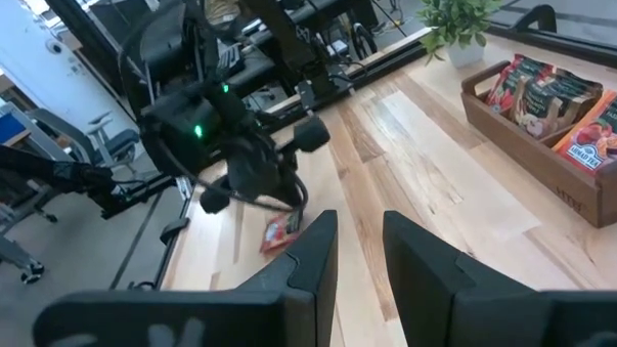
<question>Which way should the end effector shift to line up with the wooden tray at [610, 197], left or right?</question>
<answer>right</answer>
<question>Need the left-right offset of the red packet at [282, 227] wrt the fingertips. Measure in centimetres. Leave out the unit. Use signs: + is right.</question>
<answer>-7.9</answer>
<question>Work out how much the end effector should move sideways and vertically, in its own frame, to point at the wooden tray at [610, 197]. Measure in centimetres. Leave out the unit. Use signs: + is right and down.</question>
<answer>22.3, 6.5</answer>
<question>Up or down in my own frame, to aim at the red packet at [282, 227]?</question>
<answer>down</answer>
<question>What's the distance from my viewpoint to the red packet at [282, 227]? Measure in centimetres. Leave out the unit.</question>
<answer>48.9</answer>
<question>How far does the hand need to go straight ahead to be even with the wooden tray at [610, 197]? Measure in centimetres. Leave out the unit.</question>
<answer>15.2</answer>
